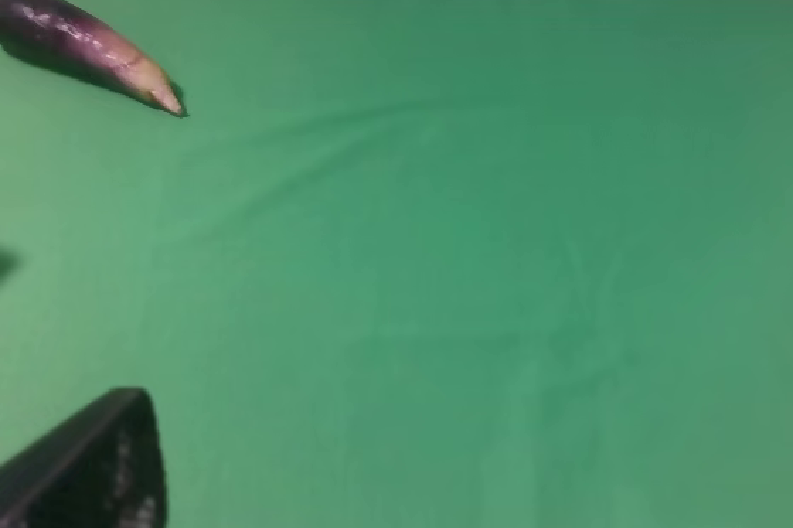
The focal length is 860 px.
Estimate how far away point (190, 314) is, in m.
0.45
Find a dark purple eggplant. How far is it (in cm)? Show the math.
Location: (46, 29)
Opposite edges: (83, 73), (102, 21)
Apparent size = sqrt((102 - 83)^2 + (73 - 21)^2) = 55 px
True size: about 3.7 cm
Depth = focal length * true size / apparent size = 860 * 3.7 / 55 = 57.9 cm
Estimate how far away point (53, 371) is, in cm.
42.6
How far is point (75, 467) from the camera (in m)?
0.09
